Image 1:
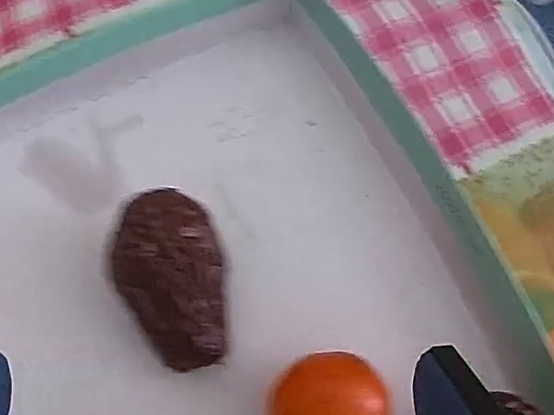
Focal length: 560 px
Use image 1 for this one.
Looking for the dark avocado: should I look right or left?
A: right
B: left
B
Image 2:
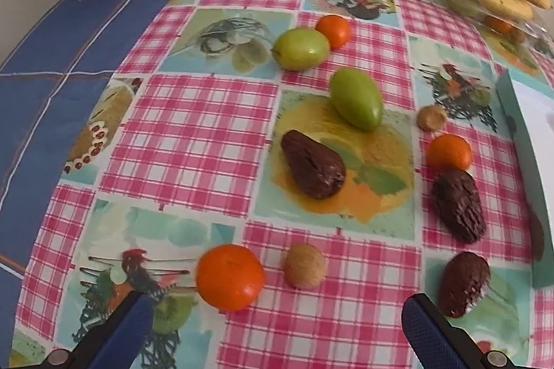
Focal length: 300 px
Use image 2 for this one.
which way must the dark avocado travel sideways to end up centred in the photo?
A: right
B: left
B
